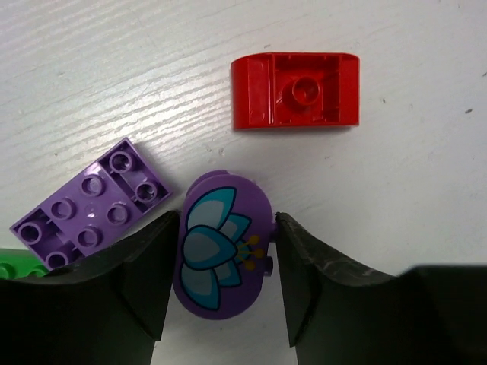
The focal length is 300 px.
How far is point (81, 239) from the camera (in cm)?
12.8
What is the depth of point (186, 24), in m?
0.142
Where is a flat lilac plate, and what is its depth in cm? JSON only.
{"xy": [91, 206], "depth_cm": 12.8}
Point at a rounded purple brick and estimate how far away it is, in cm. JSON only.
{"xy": [221, 251], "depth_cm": 12.5}
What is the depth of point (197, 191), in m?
0.123
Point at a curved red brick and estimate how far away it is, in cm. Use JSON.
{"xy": [294, 92], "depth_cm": 13.5}
